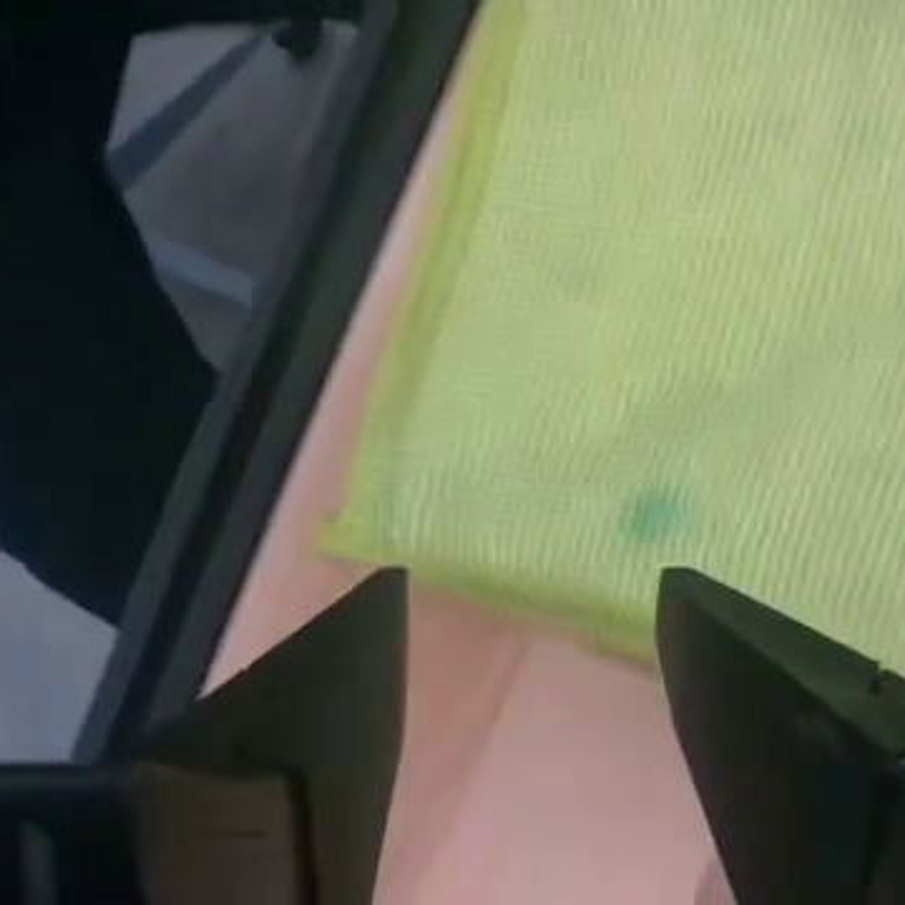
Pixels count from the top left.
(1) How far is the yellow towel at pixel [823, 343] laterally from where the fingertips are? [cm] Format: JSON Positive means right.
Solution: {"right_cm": 5.3}
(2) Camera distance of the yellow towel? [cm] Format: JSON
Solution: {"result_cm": 14.0}
